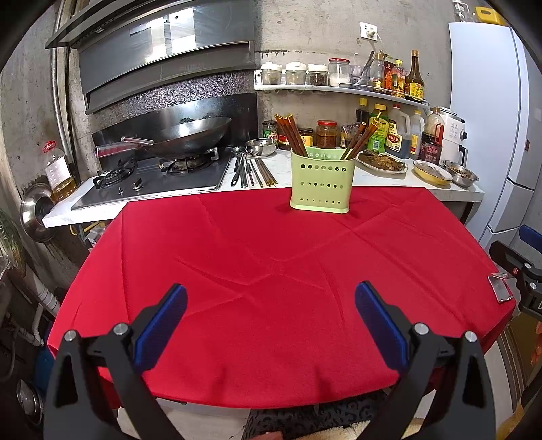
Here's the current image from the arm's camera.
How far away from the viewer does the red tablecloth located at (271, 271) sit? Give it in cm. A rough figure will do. About 34 centimeters.
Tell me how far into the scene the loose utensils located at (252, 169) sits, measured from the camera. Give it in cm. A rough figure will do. About 69 centimeters.
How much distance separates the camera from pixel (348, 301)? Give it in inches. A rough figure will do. About 11 inches.
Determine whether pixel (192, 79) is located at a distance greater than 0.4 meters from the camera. Yes.
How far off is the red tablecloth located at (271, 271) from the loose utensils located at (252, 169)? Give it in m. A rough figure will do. About 0.45 meters.
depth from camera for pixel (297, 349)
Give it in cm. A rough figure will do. About 24 centimeters.
